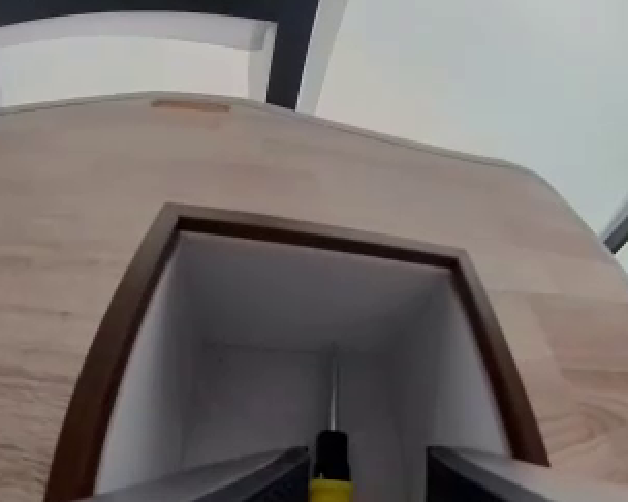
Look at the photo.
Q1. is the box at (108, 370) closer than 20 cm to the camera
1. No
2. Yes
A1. 2.

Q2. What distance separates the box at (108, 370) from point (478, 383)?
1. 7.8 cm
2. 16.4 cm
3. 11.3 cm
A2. 3.

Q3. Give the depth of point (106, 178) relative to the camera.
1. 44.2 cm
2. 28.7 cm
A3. 2.

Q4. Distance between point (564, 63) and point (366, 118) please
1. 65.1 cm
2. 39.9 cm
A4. 1.

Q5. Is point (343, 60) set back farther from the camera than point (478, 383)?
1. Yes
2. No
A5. 1.

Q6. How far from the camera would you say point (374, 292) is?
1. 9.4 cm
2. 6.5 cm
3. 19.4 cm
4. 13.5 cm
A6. 4.

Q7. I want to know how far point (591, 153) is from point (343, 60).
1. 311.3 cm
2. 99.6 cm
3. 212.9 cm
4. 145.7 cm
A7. 2.

